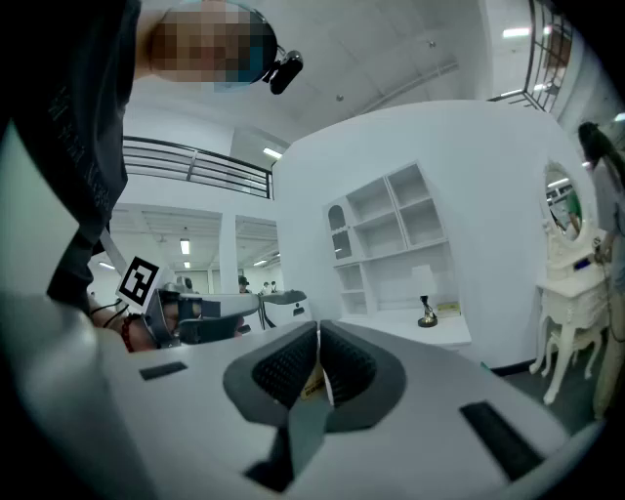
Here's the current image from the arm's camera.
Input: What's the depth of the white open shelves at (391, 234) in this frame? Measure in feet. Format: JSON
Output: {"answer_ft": 4.1}
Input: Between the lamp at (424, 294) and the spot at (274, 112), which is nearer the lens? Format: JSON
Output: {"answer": "lamp at (424, 294)"}
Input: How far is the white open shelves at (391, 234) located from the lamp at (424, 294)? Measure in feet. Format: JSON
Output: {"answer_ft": 2.2}
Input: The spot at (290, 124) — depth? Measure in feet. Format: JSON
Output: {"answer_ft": 12.0}
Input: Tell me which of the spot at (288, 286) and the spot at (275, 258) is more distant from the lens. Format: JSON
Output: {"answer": "spot at (275, 258)"}
